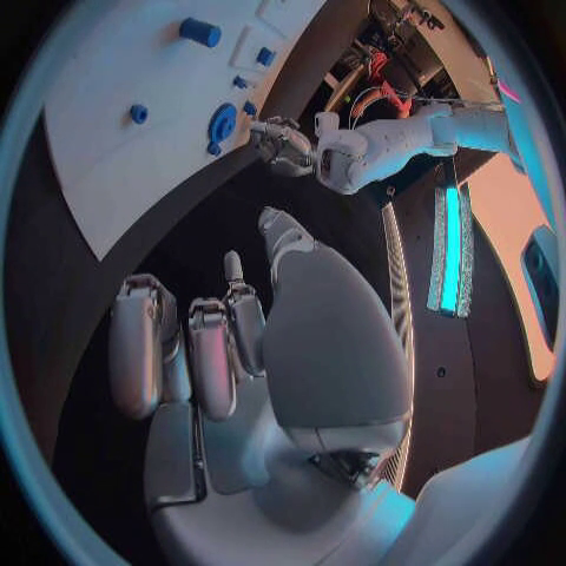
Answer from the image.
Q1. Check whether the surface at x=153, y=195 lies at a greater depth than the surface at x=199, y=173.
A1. No

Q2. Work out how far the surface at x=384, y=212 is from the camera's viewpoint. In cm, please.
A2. Roughly 226 centimeters from the viewpoint.

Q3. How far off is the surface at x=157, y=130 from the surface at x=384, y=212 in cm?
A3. Around 301 centimeters, point to point.

